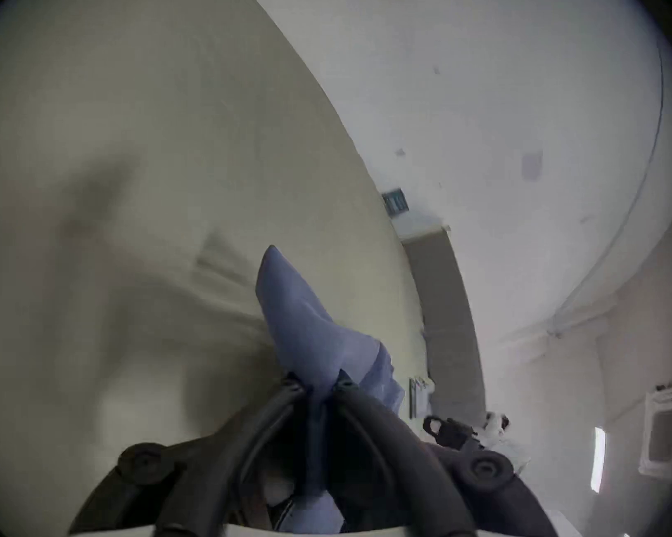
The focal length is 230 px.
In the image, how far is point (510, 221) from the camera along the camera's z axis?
1393 mm

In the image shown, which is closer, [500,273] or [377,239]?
[377,239]

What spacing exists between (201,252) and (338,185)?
40.3 cm

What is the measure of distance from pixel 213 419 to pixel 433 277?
1.30 metres

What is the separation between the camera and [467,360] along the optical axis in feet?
3.14

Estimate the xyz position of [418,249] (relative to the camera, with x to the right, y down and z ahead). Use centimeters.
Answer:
(51.0, -11.5, 139.0)

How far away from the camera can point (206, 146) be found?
0.528 feet

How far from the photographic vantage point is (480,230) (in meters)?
1.49

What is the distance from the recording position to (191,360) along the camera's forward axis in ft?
0.39

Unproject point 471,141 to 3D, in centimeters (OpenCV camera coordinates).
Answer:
(68.3, -62.8, 93.4)

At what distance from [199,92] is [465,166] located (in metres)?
1.29

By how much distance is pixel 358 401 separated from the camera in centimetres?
7.6

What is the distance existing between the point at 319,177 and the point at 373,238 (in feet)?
1.11

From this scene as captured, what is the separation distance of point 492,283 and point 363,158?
2000mm

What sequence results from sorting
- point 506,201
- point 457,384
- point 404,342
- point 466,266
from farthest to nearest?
point 466,266 → point 506,201 → point 457,384 → point 404,342

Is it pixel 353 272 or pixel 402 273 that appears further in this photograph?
pixel 402 273

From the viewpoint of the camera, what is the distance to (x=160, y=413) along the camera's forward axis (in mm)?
88

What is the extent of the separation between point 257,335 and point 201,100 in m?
0.22

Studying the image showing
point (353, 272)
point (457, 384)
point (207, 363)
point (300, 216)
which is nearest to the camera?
point (207, 363)

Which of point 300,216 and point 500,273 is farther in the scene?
point 500,273

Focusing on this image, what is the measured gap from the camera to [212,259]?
153mm

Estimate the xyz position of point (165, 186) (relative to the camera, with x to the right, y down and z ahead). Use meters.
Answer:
(-0.113, -0.056, 0.123)

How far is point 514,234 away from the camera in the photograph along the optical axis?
4.947ft
